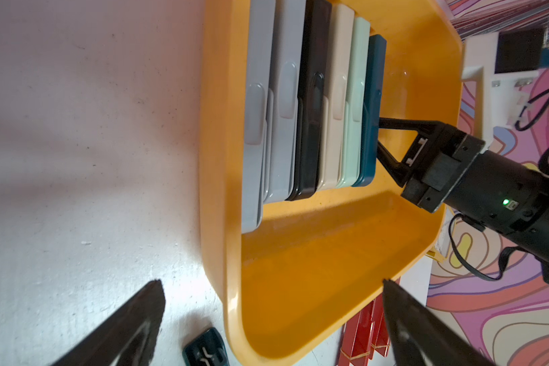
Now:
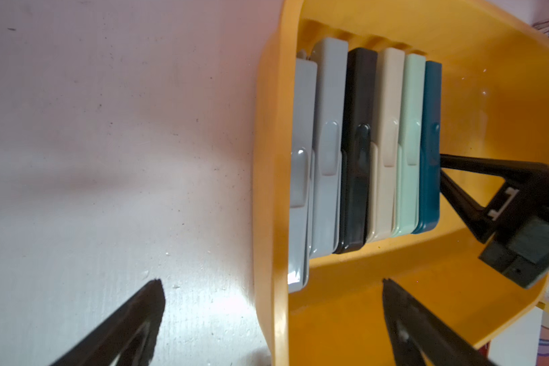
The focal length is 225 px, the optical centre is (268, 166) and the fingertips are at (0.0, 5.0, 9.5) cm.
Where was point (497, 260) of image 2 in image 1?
[414, 194]
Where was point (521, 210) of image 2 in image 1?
[430, 154]
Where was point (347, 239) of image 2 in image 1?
[300, 185]
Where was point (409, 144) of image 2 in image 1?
[354, 102]
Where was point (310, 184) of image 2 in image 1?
[267, 125]
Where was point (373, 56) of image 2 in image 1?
[328, 7]
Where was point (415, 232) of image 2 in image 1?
[355, 184]
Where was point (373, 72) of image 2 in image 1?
[327, 23]
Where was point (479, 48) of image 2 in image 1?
[406, 25]
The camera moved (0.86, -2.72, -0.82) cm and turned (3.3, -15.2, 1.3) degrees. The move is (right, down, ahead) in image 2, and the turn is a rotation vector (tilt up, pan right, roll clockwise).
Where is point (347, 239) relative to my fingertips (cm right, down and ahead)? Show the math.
Same point in image 1: (300, 185)
Lens distortion: small, but non-square pixels can throw off triangulation
Depth ≈ 16.3 cm
Right of the camera ≈ 5.7 cm
Down from the camera ≈ 4.9 cm
From the fingertips = (right, down, depth) − fingertips = (5.7, 4.9, 16.3) − (0.0, 5.0, 9.5) = (5.7, -0.1, 6.8) cm
Is that point where the fingertips would close? no
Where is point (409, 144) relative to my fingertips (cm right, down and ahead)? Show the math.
Same point in image 1: (354, 102)
Lens distortion: small, but non-square pixels can throw off triangulation
Depth ≈ 18.1 cm
Right of the camera ≈ 11.3 cm
Down from the camera ≈ -1.6 cm
From the fingertips = (right, down, depth) − fingertips = (11.3, -1.6, 18.1) − (0.0, 5.0, 9.5) = (11.3, -6.6, 8.6) cm
Is that point where the fingertips would close? no
